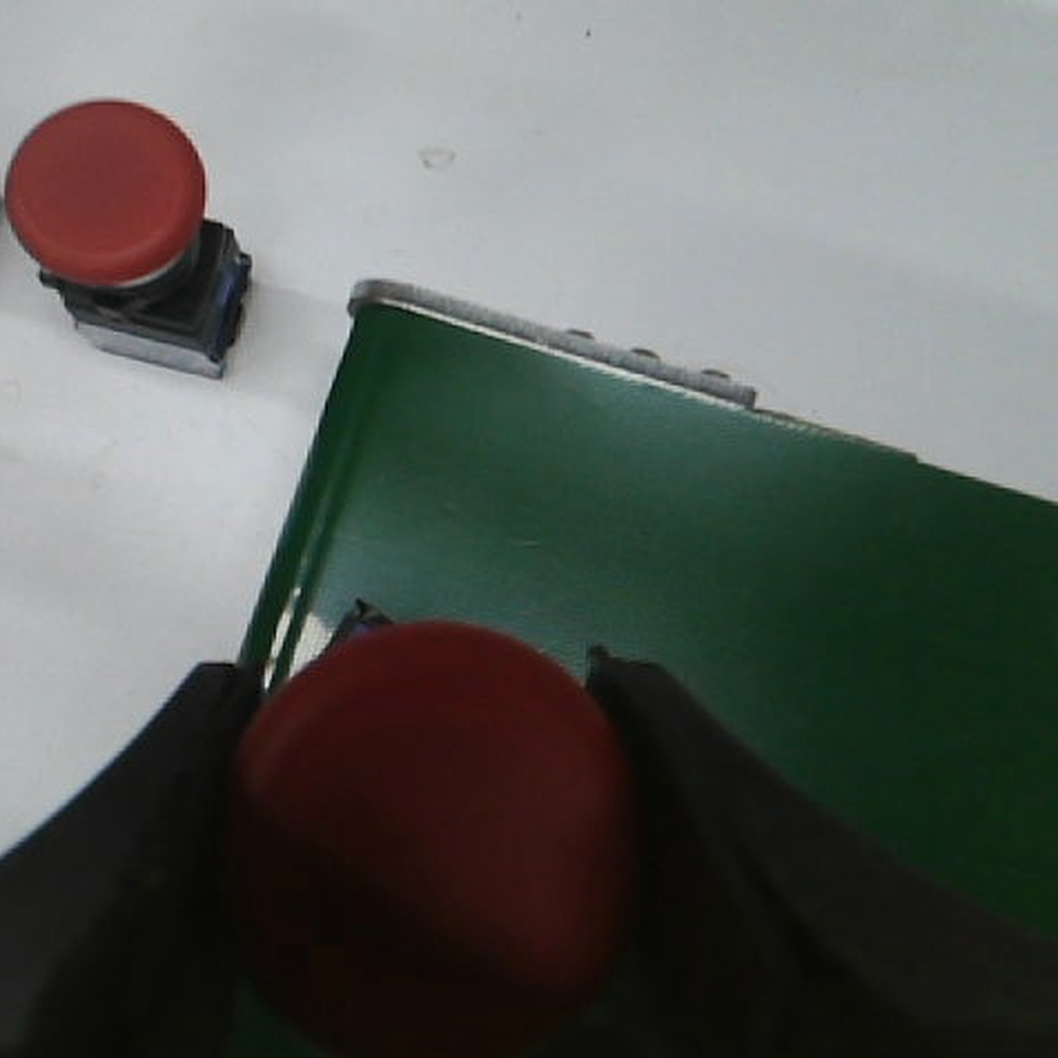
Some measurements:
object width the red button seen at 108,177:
0.037 meters
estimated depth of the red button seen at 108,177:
0.210 meters
